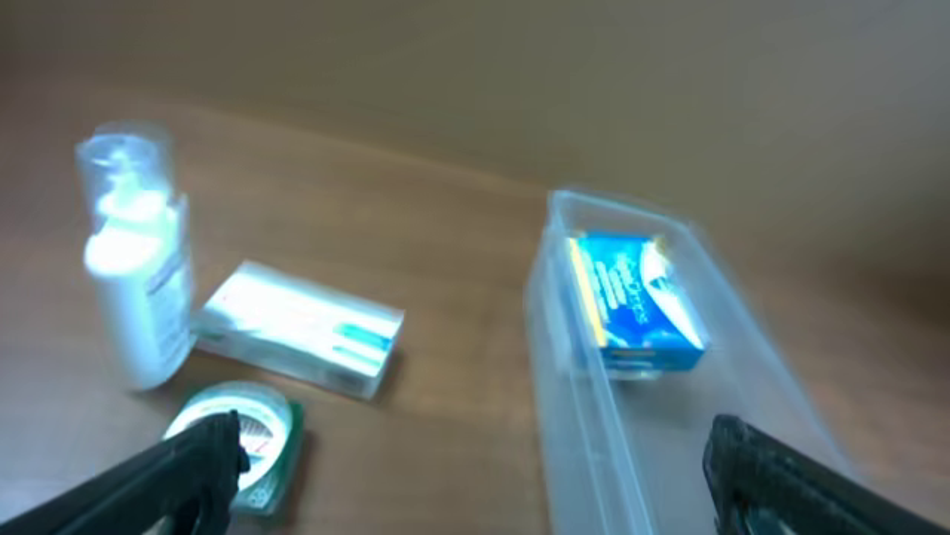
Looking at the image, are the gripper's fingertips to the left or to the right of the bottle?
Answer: right
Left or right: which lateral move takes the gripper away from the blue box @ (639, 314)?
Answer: left
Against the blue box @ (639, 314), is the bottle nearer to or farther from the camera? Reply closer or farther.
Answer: closer
